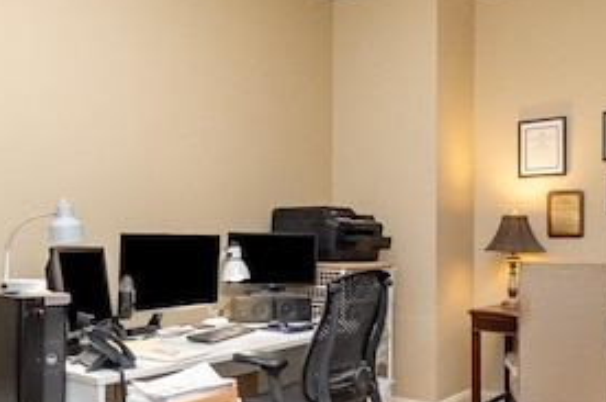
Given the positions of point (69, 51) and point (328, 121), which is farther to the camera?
point (328, 121)

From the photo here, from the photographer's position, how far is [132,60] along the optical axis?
315cm

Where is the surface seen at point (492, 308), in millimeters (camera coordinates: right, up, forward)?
(1222, -701, 3971)

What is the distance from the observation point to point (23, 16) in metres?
2.70

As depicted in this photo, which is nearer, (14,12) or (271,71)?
(14,12)

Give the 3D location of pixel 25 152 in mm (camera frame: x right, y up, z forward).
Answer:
(-1183, 199, 2672)

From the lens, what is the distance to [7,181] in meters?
2.60

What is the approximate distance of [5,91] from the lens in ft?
8.62

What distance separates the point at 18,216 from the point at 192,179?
1.02m

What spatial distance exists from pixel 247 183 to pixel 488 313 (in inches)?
66.1

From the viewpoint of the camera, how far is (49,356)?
6.54 feet

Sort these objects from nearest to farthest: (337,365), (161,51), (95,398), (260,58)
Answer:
(95,398)
(337,365)
(161,51)
(260,58)

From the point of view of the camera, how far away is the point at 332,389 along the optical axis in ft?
8.20

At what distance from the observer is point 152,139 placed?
323 centimetres

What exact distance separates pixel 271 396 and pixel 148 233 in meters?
1.03

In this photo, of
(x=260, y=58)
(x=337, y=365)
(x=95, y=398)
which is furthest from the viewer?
(x=260, y=58)

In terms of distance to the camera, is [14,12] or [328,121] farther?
[328,121]

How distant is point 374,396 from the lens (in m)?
2.65

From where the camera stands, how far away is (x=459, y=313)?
425cm

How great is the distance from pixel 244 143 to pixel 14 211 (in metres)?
1.51

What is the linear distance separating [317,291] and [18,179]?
1.73 meters

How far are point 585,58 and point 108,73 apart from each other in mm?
2988

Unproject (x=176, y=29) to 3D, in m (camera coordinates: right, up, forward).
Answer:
(-0.67, 0.90, 3.39)
